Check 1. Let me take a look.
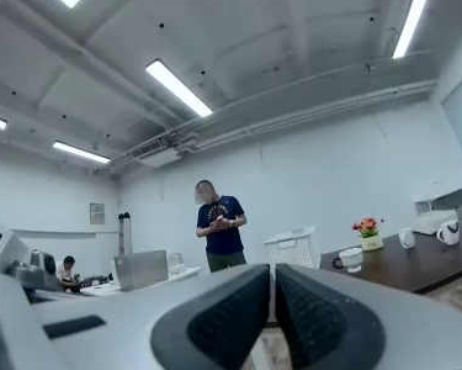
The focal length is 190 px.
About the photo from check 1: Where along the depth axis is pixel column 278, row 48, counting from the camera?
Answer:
Depth: 2.66 m.
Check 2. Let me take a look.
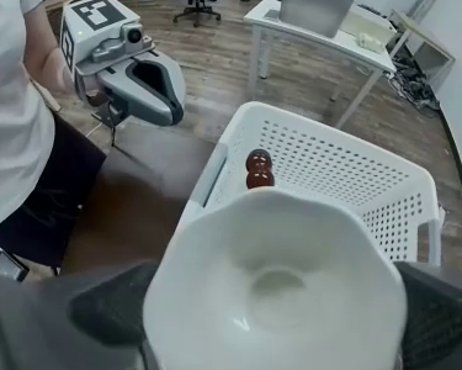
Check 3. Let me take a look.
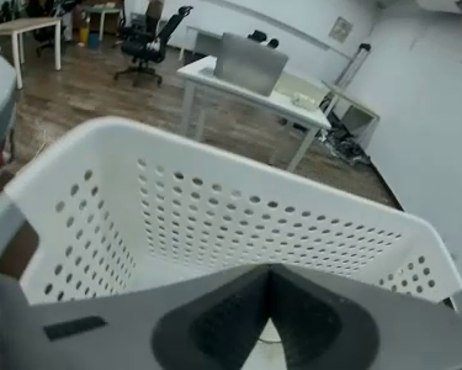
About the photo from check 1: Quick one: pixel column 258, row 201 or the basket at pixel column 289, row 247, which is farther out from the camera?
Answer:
Pixel column 258, row 201, I'd say.
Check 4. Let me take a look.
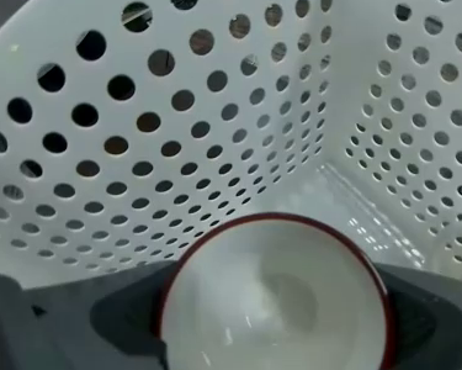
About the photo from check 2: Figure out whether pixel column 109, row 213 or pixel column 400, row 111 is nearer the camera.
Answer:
Looks like pixel column 109, row 213.
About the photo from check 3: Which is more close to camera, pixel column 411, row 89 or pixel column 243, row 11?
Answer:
That's pixel column 411, row 89.
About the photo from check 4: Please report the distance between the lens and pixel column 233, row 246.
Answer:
It's about 0.09 m away.
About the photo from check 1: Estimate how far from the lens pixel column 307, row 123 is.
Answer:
Estimated at 3.38 m.
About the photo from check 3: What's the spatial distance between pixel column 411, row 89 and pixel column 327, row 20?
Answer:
2.74 m
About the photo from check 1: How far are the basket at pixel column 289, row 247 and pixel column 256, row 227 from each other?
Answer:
About 2.72 m, straight-line.
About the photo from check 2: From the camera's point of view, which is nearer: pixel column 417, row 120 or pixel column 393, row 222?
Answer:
That's pixel column 393, row 222.
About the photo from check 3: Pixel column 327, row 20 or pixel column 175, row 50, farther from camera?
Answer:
It's pixel column 175, row 50.
